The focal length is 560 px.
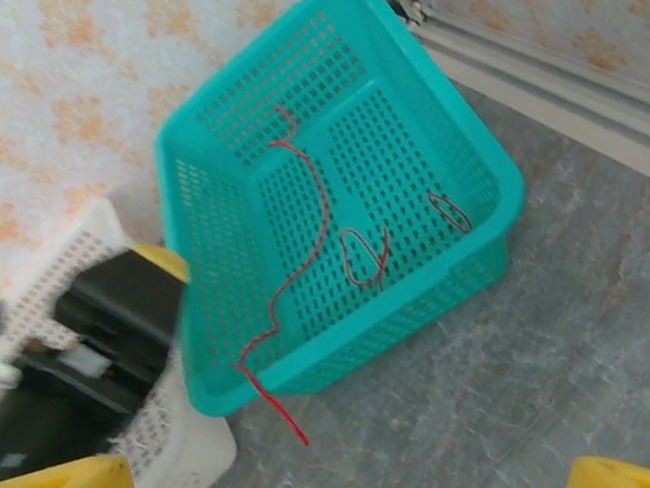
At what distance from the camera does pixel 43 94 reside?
55.4cm

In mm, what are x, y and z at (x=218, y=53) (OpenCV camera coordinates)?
(-115, -206, 616)

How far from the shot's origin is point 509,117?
18.40 inches

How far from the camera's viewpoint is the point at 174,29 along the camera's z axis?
1.908 ft

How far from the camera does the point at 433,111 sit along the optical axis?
421 mm

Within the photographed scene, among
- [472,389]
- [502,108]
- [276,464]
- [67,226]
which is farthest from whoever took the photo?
[67,226]

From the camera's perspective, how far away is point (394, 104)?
1.809 ft

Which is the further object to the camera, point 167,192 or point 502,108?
point 167,192

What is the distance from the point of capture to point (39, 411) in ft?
0.834

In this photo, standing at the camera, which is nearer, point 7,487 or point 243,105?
point 7,487

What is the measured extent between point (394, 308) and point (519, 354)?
0.111 metres

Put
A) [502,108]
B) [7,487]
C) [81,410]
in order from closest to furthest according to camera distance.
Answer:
1. [7,487]
2. [81,410]
3. [502,108]

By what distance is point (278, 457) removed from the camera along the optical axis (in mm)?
445

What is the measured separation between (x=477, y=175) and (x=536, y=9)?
0.228m

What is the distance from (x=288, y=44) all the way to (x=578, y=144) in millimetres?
292

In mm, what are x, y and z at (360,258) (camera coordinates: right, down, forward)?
(32, 13, 488)

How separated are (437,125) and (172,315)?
25.8cm

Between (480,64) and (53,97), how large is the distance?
419mm

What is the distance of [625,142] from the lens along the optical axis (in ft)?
1.329

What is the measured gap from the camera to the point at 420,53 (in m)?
0.404

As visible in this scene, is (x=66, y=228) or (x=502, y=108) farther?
(x=66, y=228)

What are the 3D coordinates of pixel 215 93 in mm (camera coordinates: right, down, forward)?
(-110, -151, 571)

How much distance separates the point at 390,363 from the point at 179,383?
158 millimetres
